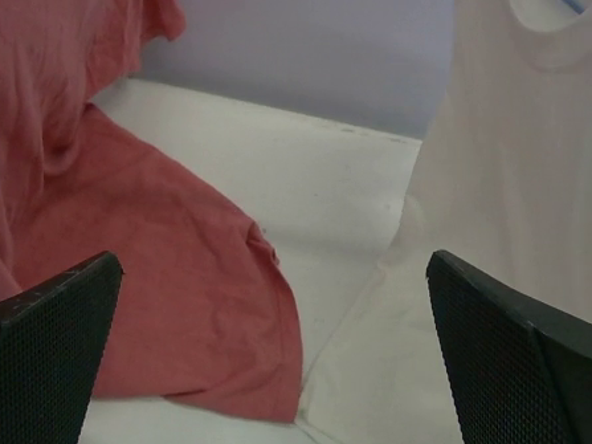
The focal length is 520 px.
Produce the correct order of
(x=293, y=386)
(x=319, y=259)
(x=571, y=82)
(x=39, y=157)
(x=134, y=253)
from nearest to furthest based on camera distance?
(x=571, y=82) < (x=39, y=157) < (x=293, y=386) < (x=134, y=253) < (x=319, y=259)

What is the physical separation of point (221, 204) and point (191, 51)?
29.0 centimetres

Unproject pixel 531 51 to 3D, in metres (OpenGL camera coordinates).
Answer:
(0.140, 0.101, -0.300)

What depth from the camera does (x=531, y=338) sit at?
0.296ft

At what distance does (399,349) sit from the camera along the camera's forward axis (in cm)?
53.7

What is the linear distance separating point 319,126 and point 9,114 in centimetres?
50.1

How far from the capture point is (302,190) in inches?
26.40

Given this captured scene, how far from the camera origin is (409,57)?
2.415ft

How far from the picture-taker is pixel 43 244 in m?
0.509

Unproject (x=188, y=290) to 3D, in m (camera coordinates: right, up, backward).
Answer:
(-0.107, -0.069, -0.518)

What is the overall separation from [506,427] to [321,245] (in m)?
0.516

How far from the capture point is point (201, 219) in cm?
55.2

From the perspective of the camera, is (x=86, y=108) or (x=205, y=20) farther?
(x=205, y=20)

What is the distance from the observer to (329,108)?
2.634 ft

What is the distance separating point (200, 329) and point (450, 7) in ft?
1.717

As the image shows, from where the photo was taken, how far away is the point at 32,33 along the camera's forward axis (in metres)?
0.320

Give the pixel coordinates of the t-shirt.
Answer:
[578,150]

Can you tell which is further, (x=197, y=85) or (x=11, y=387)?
(x=197, y=85)
